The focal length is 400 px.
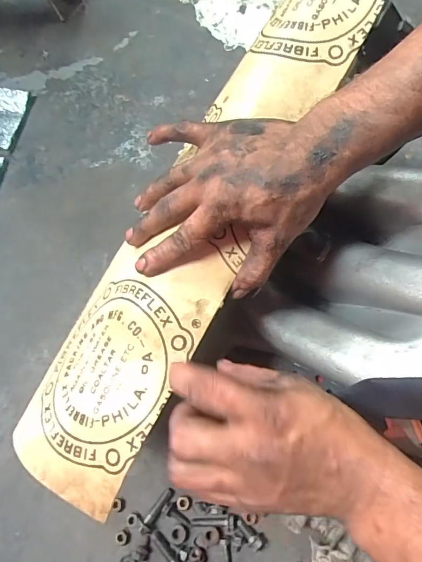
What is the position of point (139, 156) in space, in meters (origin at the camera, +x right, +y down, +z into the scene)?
(-0.111, -0.197, 0.625)

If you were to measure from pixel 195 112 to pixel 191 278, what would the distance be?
0.438 metres

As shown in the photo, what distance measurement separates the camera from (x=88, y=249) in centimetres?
57.9

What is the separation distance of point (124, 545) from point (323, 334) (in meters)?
0.321

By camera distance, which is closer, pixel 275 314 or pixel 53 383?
pixel 53 383

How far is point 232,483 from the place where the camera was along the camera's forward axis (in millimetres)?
248

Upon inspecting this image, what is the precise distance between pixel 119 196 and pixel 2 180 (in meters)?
0.189

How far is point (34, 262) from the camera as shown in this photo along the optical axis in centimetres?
57.9

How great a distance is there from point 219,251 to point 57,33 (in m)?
0.662

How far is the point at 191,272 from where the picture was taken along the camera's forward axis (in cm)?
31.2

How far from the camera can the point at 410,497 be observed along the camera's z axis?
23.0 centimetres

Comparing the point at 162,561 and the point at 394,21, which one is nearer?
the point at 394,21

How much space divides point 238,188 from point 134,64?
54.8 centimetres

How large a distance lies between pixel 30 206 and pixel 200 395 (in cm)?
48.2

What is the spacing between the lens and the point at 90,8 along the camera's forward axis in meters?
0.742

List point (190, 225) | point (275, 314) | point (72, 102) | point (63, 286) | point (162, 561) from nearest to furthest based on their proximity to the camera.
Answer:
point (190, 225), point (275, 314), point (162, 561), point (63, 286), point (72, 102)

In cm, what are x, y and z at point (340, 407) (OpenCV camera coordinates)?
(8.2, 8.0, 25.6)

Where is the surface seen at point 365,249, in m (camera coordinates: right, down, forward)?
(0.147, -0.030, 0.374)

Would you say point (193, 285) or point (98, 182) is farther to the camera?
point (98, 182)

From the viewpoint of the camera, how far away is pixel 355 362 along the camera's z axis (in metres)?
0.324

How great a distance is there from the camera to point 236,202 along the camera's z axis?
27.3cm

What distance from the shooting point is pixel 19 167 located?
62.9cm

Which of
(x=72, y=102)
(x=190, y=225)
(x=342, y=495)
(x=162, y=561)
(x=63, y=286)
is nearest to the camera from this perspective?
(x=342, y=495)
